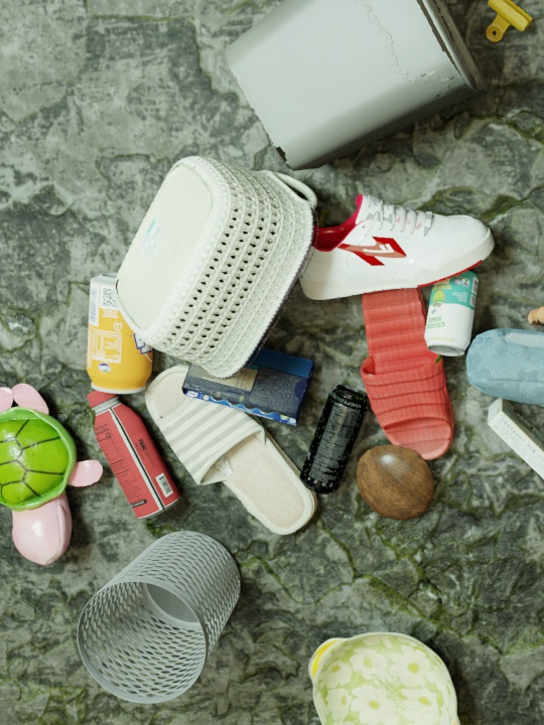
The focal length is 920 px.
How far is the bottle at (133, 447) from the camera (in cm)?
120.2
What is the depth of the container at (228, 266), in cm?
106.3
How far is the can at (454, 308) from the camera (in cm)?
110.9
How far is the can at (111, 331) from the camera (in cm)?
116.2
